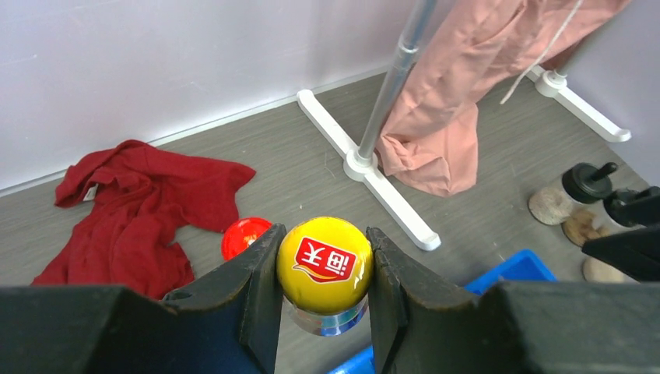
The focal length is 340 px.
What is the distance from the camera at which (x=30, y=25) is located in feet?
1.223

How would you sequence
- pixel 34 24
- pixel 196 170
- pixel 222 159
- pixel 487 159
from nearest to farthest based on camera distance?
pixel 34 24
pixel 196 170
pixel 222 159
pixel 487 159

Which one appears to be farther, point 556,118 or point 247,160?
point 556,118

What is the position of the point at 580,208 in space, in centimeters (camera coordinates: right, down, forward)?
(39.2, 3.0, 52.1)

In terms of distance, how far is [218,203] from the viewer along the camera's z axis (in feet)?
1.684

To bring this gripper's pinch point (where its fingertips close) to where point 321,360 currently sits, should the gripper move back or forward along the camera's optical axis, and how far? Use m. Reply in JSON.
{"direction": "forward", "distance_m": 0.297}

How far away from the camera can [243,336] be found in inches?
2.81

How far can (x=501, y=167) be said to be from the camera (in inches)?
24.96

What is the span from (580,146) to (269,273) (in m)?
0.792

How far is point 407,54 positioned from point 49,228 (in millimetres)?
554

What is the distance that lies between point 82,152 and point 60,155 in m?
0.030

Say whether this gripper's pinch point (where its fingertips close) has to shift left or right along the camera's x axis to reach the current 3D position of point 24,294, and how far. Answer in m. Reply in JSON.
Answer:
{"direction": "left", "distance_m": 0.028}

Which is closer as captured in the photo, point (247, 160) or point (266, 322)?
point (266, 322)

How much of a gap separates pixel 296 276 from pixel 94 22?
45.9 cm

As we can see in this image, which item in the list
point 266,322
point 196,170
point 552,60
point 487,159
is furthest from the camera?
point 552,60

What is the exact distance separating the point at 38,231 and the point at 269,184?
34.2cm

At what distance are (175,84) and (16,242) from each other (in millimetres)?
320

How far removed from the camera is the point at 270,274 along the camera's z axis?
0.341 feet

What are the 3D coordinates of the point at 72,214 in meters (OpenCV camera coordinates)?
(-0.388, 0.039, 0.502)

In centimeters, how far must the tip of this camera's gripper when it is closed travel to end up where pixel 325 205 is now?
40.8

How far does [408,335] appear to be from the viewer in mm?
61

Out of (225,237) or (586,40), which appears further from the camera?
(586,40)

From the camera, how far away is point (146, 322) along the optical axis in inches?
1.57

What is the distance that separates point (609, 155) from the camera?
2.224ft

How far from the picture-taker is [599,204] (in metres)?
0.516

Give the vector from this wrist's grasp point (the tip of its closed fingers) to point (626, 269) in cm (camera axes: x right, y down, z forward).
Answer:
(26.5, 5.3, 14.6)

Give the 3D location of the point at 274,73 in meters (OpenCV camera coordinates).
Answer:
(-0.100, -0.207, 0.604)
